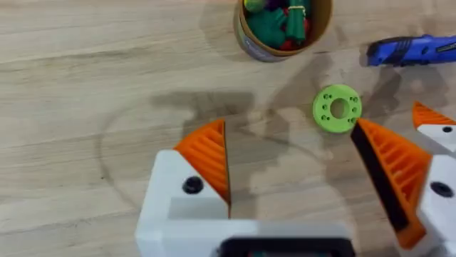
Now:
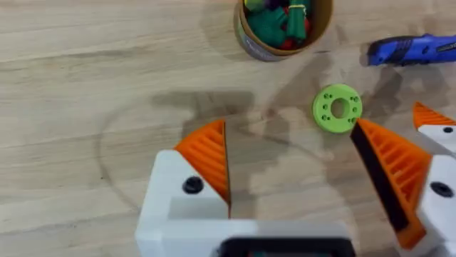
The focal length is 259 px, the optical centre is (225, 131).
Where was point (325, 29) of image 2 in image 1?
[324, 30]
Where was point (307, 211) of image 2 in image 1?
[307, 211]
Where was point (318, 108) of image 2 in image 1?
[318, 109]
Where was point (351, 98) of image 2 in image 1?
[351, 98]
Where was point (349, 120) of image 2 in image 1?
[349, 120]
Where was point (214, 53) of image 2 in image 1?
[214, 53]
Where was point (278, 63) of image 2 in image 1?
[278, 63]
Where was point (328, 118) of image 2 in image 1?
[328, 118]
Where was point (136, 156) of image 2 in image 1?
[136, 156]
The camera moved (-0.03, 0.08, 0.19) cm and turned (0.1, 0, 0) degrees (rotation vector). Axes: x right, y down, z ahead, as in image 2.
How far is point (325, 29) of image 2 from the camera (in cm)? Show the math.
Same point in image 1: (324, 30)
Lens distortion: small
With the camera's turn undone = (324, 30) rotated by (-0.1, 0, 0) degrees = (324, 31)
Disparity in y = 31 - 29 = 2 px, too small to triangulate
Depth ≈ 36.9 cm
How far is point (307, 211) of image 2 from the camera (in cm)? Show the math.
Same point in image 1: (307, 211)
Lens distortion: small
With the camera's turn undone = (307, 211) rotated by (-0.1, 0, 0) degrees = (307, 211)
Disparity in x = 307 - 307 = 0 px, too small to triangulate
Depth ≈ 44.9 cm
